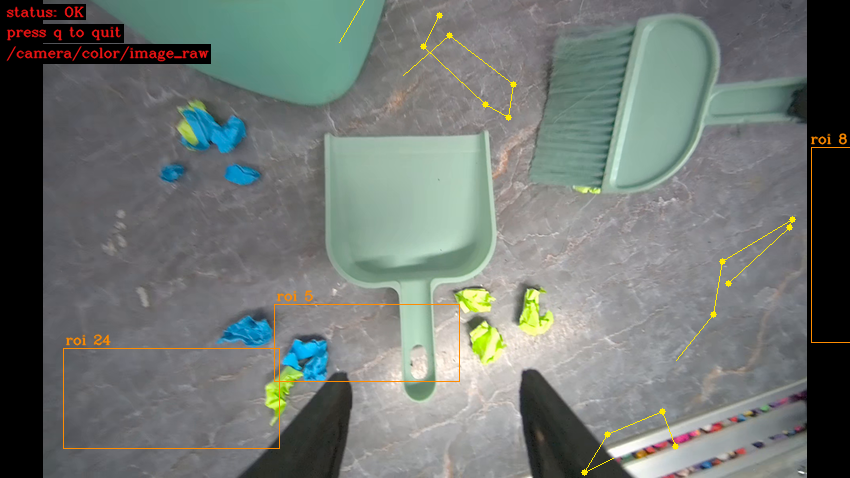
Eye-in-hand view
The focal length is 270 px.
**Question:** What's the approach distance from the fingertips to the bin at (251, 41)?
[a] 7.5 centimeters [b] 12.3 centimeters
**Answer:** b

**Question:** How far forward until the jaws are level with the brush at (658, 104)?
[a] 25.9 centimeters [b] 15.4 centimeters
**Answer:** b

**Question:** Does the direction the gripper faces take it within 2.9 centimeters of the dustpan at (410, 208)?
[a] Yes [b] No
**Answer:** a

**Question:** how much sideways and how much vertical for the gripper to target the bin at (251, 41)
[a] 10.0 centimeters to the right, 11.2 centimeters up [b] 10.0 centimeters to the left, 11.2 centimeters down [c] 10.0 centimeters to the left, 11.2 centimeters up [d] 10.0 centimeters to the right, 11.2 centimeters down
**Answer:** c

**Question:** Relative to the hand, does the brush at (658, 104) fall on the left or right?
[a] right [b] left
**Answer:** a

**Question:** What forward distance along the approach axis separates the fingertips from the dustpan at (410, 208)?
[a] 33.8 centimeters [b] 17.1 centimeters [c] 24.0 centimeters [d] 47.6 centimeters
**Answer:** b

